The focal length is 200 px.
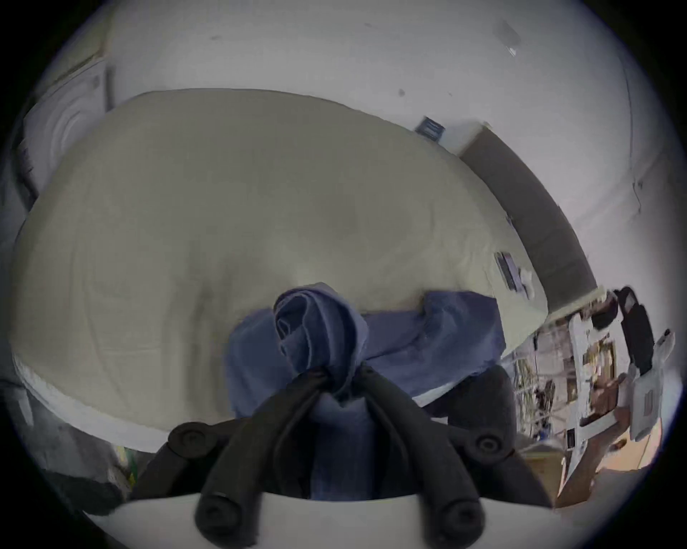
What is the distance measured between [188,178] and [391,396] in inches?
16.97

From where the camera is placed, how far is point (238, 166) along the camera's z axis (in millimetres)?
329

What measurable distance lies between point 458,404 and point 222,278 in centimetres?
51.0

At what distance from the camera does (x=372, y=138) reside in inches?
24.56

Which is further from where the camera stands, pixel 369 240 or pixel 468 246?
pixel 468 246

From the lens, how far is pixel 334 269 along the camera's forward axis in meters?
0.311

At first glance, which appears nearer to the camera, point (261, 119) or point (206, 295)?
point (206, 295)

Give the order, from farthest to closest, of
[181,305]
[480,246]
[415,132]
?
[415,132]
[480,246]
[181,305]

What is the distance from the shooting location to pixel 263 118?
0.455 m

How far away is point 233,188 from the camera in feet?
0.991

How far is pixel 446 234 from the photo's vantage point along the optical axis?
0.494m

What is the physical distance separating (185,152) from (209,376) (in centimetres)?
44.1

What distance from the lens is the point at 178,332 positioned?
18.6 centimetres

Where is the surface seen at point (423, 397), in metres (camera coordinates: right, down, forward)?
(0.140, 0.217, 0.299)

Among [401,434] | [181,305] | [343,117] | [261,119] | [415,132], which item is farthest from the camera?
[415,132]

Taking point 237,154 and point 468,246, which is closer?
point 237,154

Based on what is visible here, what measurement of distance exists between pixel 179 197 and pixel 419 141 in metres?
1.061

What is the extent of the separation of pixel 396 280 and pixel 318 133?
0.480 meters

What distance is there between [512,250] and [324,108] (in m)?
0.990

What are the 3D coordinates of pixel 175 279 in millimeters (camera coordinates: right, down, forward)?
(-223, 6, 209)

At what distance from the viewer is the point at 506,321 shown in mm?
460

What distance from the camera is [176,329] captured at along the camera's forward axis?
187 millimetres

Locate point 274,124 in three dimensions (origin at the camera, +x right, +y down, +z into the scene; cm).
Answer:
(-19.8, -42.9, 45.1)
